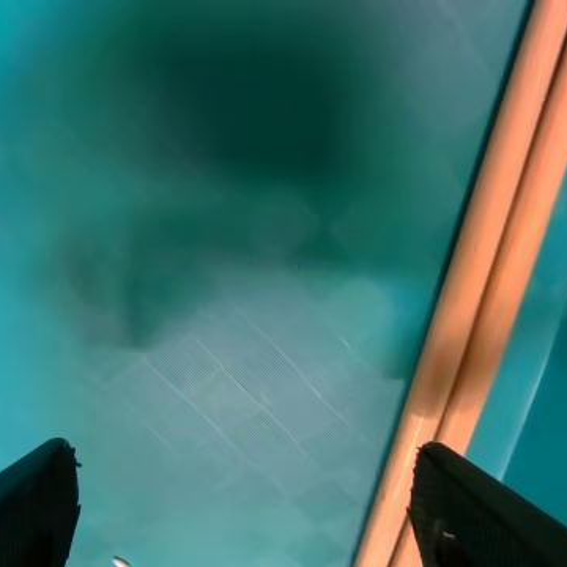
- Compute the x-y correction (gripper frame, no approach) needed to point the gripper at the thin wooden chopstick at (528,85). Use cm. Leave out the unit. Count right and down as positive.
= [4.9, -6.6]
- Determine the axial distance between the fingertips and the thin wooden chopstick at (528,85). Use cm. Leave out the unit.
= 2.1
